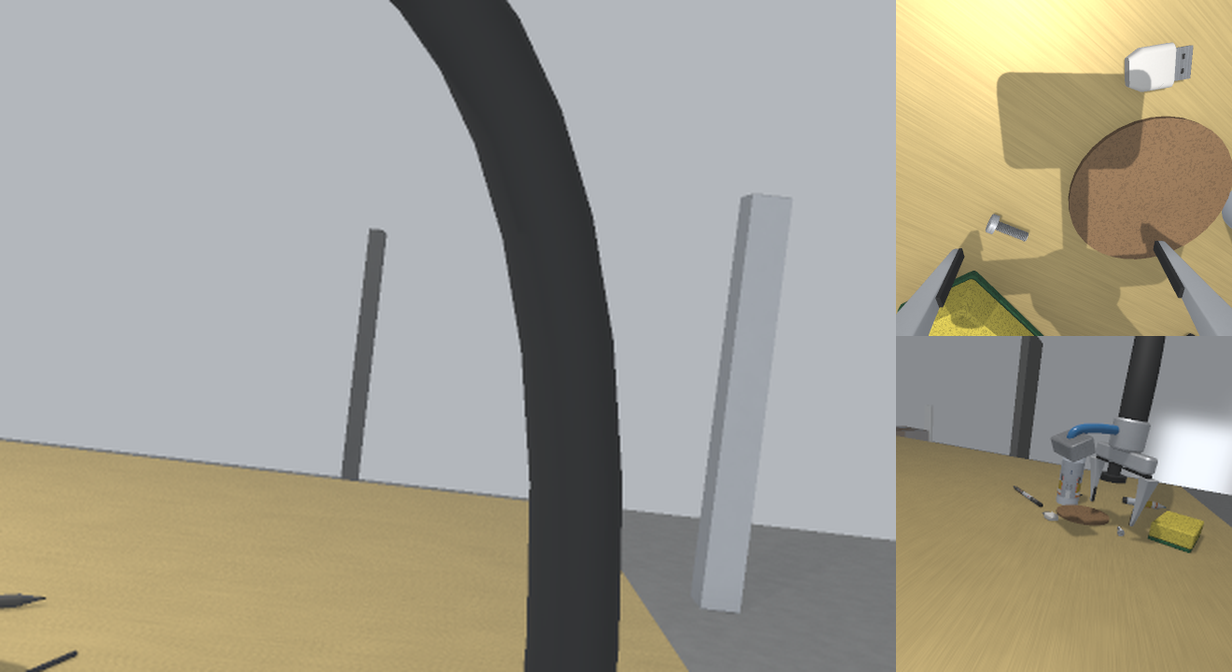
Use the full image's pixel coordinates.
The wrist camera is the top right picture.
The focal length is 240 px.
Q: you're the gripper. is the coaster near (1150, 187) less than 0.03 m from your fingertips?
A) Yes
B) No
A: B
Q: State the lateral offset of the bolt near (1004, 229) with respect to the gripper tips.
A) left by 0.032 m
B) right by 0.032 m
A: A
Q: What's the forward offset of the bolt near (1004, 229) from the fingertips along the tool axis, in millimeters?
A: 18 mm
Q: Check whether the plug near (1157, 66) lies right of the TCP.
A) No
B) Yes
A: B
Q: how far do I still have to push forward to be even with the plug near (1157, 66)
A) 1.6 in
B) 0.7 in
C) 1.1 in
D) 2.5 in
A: B
